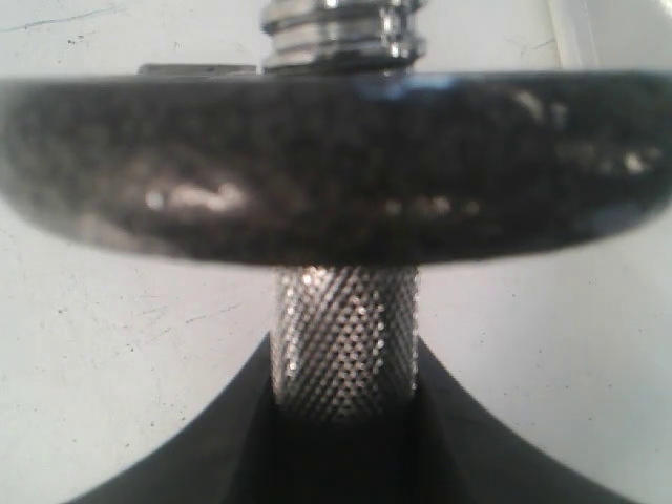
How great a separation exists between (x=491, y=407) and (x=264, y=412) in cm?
12.0

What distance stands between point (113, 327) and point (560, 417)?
15.2 cm

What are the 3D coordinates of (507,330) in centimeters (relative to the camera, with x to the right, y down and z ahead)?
(6.1, 3.6, 18.2)

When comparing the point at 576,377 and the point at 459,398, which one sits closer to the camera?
the point at 459,398

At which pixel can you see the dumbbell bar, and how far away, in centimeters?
(345,337), 8.1 centimeters

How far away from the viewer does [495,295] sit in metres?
0.18

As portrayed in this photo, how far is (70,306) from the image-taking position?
0.532 ft

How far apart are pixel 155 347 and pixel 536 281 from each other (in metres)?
0.13

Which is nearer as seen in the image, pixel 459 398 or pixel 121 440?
pixel 459 398

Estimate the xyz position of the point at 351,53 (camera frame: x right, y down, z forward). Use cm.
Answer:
(0.3, -2.6, 7.7)

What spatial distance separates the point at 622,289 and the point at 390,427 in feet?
0.47

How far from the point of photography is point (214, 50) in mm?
179

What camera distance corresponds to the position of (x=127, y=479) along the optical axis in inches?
2.46

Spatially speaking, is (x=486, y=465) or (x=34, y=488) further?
(x=34, y=488)

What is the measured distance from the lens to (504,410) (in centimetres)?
17.8

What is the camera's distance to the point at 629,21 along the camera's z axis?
203mm

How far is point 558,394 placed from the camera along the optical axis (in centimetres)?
18.1

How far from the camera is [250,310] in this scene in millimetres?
169
